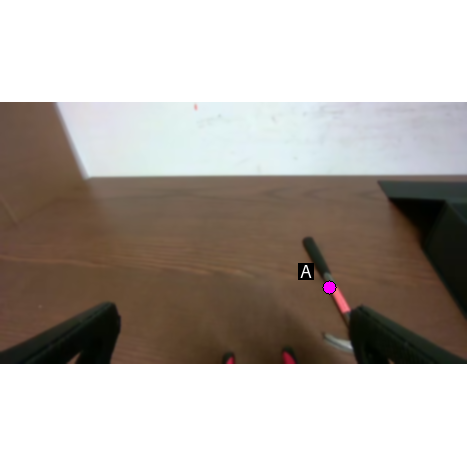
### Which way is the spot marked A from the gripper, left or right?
Right.

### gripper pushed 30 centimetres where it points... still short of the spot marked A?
No.

